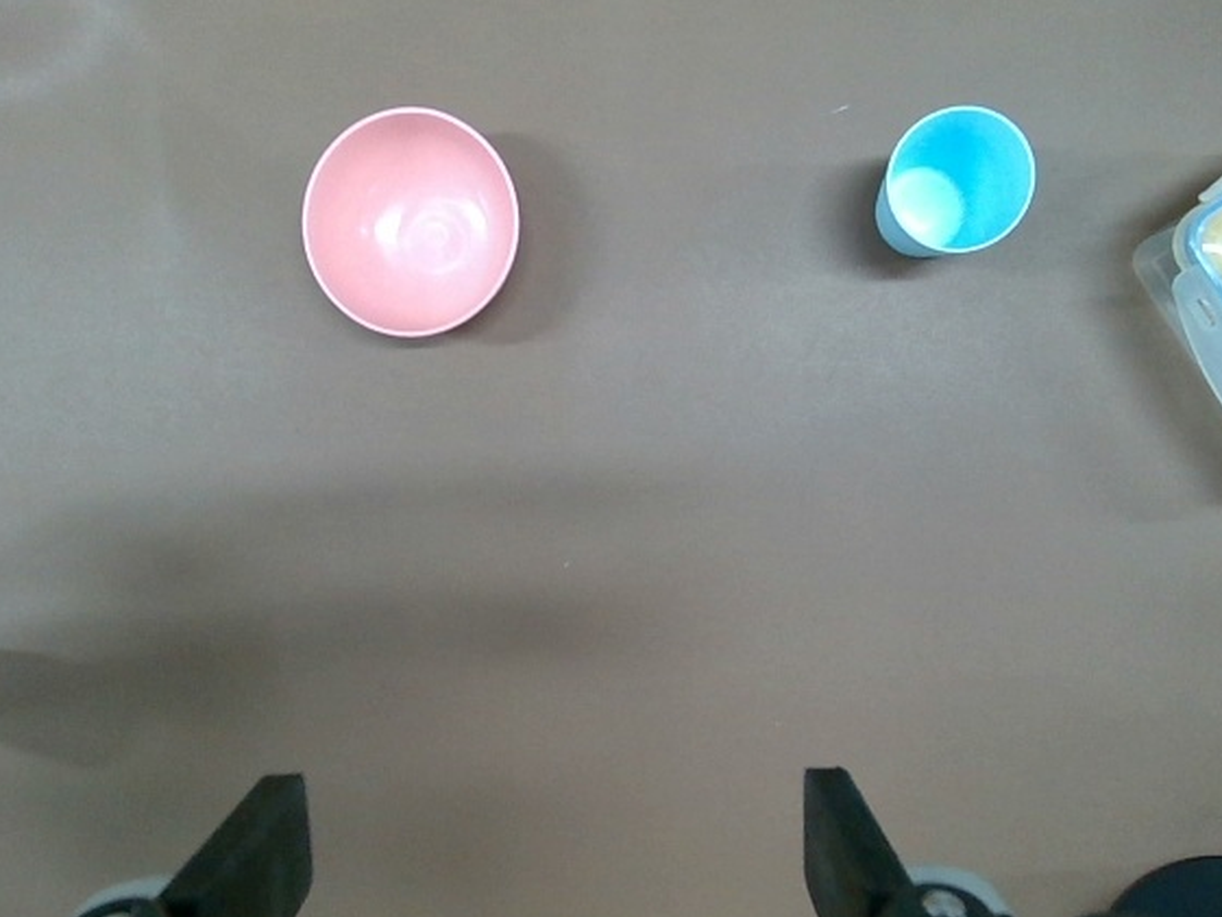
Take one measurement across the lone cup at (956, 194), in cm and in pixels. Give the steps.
Physical size ≈ 8.3 cm
Edge pixels: (956, 107), (956, 253)
Apparent size = 253 - 107 = 146 px
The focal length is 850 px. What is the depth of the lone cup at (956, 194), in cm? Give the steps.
Depth = focal length * physical size / apparent size = 850 * 8.3 / 146 = 48.3 cm
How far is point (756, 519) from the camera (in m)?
0.546
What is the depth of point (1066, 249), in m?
0.510
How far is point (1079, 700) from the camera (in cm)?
53.7
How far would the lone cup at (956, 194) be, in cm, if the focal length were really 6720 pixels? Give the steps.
Depth = focal length * physical size / apparent size = 6720 * 8.3 / 146 = 382.0 cm
